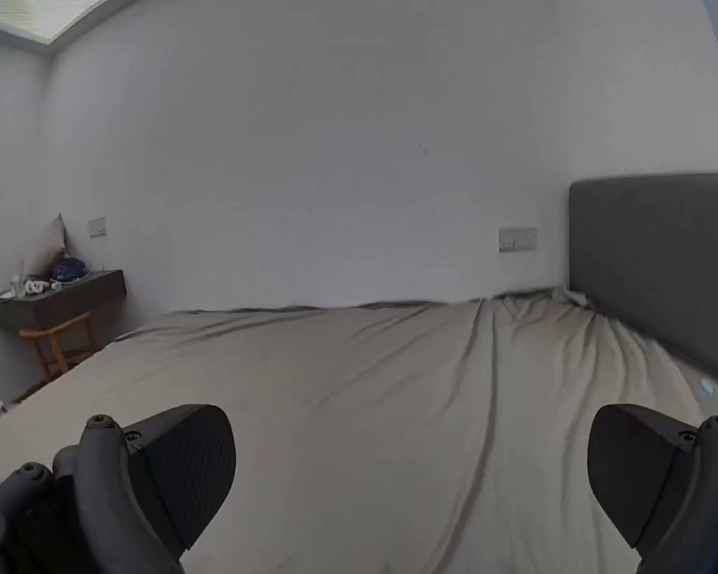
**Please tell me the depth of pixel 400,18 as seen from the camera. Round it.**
102 centimeters

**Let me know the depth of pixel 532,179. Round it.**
114 centimeters

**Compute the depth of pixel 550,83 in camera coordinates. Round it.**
100 centimeters

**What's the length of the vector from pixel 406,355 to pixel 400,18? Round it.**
134 centimeters

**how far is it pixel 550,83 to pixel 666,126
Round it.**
64 centimeters

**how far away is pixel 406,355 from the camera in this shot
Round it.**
90 centimeters

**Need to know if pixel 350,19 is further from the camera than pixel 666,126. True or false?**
true

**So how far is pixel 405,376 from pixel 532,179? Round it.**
98 centimeters

